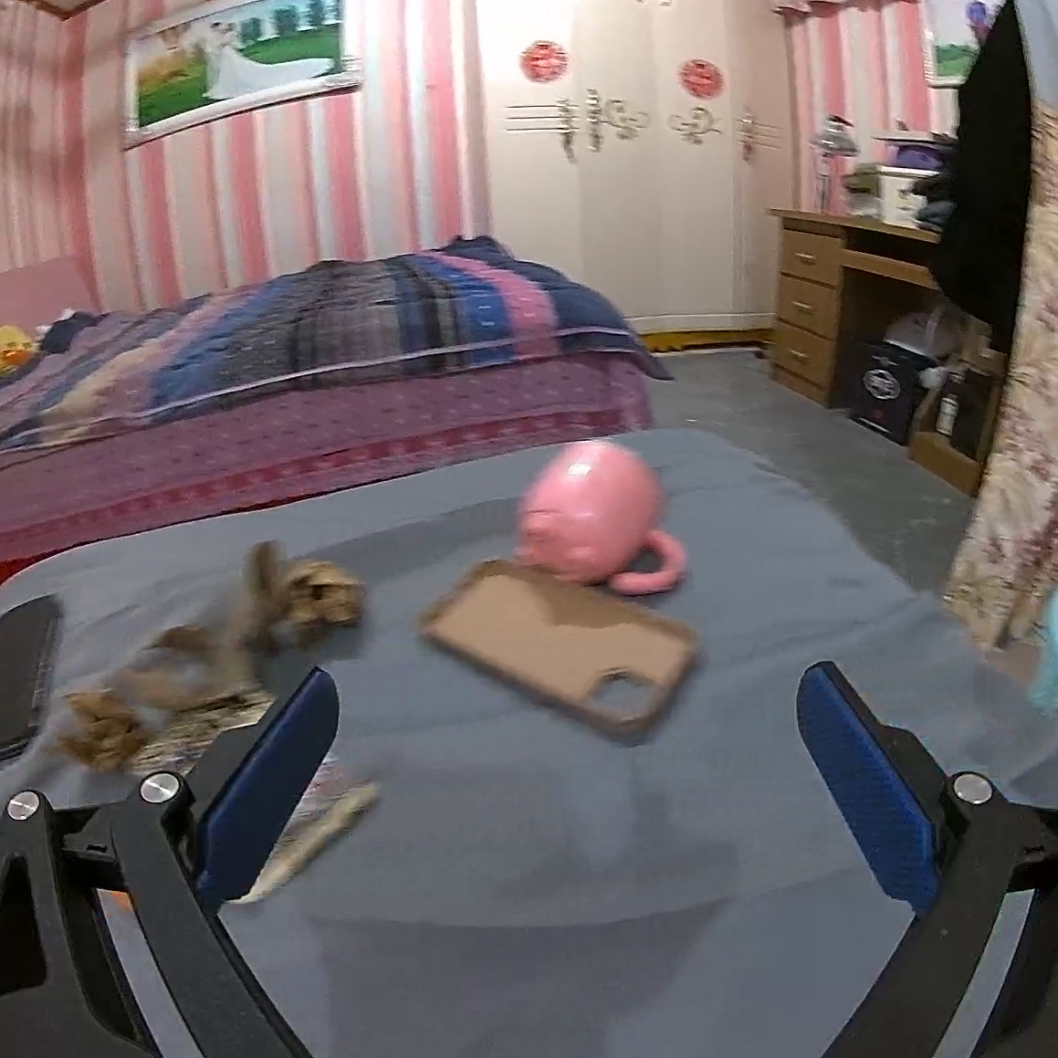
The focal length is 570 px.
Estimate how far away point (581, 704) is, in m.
0.26
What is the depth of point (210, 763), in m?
0.07
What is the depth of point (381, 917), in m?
0.17
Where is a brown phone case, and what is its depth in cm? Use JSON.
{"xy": [561, 639], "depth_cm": 30.7}
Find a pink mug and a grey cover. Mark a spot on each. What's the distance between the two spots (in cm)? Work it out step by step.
Pink mug: at (591, 511), depth ≈ 32.3 cm
Grey cover: at (556, 919), depth ≈ 17.4 cm
Difference in the image plane ≈ 15.7 cm
Depth difference = 32.3 - 17.4 = 14.9 cm
Total distance = sqrt(difference in the image plane^2 + depth difference^2) = sqrt(15.7^2 + 14.9^2) = 21.6 cm
